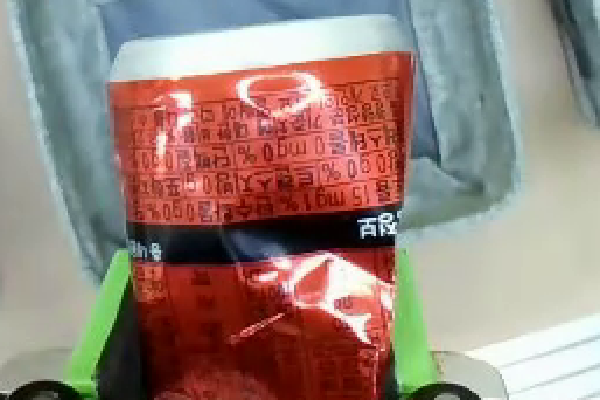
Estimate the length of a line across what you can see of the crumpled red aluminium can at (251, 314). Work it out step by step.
Real span ≈ 3.9 cm
Endpoints: (142, 326), (395, 299)
Span in pixels = √((395 − 142)² + (326 − 299)²) = 254 px
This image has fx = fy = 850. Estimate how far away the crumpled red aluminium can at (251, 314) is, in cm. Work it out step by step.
Distance = focal length × real span / span in pixels = 850 × 3.9 / 254 = 13.1 cm
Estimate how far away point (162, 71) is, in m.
0.122
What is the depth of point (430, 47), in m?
0.560
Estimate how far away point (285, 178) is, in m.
0.118
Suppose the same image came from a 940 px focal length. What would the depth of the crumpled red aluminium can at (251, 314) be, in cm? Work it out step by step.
Distance = focal length × real span / span in pixels = 940 × 3.9 / 254 = 14.4 cm
